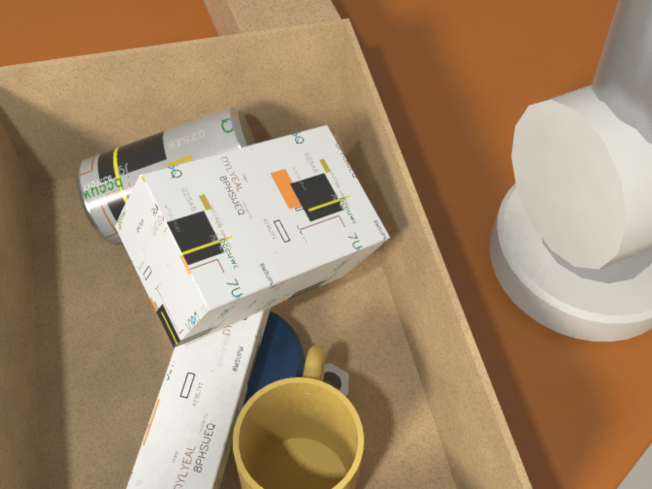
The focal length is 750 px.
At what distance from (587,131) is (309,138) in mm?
157

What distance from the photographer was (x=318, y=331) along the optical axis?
526mm

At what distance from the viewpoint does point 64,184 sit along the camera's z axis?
59.3 centimetres

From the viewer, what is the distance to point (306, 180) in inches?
16.61

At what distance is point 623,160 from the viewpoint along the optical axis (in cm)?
40.6

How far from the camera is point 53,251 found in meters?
0.557

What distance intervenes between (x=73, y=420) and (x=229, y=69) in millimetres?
266

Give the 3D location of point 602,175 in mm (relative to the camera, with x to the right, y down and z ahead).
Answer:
(154, -39, 418)

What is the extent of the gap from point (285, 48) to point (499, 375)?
10.91 inches

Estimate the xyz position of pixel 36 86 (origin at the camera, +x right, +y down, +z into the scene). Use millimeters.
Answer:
(-200, -109, 515)

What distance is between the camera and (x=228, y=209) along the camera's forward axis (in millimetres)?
391

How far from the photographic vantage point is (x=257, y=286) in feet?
1.247

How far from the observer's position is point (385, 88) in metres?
0.667

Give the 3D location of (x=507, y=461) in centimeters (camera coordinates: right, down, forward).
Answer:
(8.9, 10.6, 36.6)

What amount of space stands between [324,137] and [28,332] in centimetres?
24.2

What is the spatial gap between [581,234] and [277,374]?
20.6 cm

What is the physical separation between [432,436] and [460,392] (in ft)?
0.249

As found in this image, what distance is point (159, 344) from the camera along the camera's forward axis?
51.7cm
